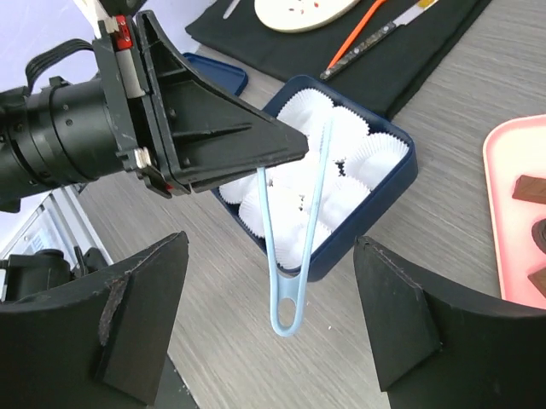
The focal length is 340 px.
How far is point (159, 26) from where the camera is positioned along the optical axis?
18.5 centimetres

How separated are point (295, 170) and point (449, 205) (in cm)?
16.8

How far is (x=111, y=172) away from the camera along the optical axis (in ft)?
0.659

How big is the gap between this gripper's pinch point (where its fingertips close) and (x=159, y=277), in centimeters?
5.0

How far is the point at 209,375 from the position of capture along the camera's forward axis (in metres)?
0.382

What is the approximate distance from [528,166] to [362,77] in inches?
8.21

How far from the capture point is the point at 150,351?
11.1 cm

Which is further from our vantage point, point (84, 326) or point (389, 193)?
point (389, 193)

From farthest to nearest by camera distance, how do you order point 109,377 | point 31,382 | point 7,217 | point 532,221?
1. point 7,217
2. point 532,221
3. point 109,377
4. point 31,382

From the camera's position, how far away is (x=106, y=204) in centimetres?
57.3

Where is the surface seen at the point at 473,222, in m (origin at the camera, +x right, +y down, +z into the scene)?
(0.191, 0.018, 0.317)

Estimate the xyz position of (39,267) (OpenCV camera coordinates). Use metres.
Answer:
(-0.272, 0.073, 0.383)

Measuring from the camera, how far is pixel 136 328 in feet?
0.326

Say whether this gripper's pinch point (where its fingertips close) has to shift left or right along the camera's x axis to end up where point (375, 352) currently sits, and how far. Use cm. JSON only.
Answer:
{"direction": "right", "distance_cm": 3.9}

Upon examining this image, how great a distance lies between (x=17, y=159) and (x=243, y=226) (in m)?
0.225

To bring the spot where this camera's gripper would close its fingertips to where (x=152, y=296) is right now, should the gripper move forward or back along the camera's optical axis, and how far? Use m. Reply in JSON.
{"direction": "back", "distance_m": 0.038}

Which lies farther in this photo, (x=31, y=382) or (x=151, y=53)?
(x=151, y=53)

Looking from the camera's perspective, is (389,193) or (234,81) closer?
(389,193)

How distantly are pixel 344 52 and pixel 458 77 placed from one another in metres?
0.148

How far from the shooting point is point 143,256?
113 millimetres

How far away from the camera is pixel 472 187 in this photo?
1.079ft

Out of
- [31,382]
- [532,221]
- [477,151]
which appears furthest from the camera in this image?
[477,151]

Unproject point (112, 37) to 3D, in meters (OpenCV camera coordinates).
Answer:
(-0.087, -0.089, 0.178)

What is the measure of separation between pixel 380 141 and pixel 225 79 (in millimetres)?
302

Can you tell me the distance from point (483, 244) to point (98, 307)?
329mm

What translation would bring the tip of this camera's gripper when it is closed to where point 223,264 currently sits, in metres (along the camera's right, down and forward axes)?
(-0.062, 0.059, 0.277)

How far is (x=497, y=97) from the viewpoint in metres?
0.347
